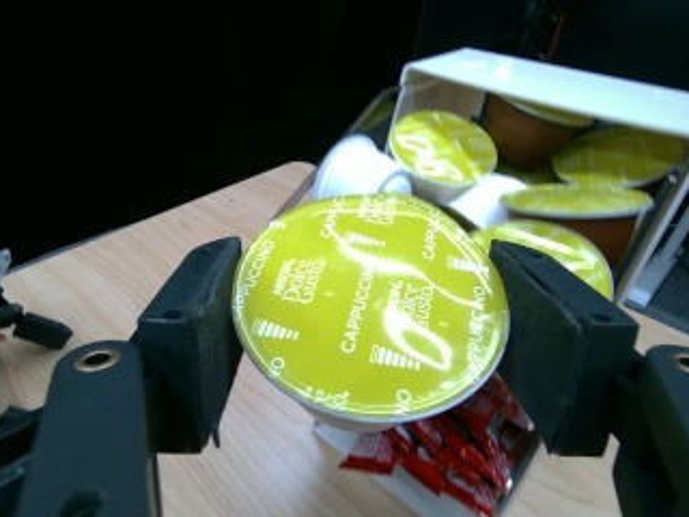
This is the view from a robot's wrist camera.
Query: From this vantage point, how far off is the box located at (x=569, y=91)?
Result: 21.8 centimeters.
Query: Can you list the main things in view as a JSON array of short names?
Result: ["gripper jaws", "coffee capsules", "white box", "red packets", "wooden table"]
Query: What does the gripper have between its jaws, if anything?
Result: A coffee capsule with a yellow-green lid
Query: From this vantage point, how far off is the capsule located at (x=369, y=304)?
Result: 7.7 centimeters.
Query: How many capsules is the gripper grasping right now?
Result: It is grasping one capsule.
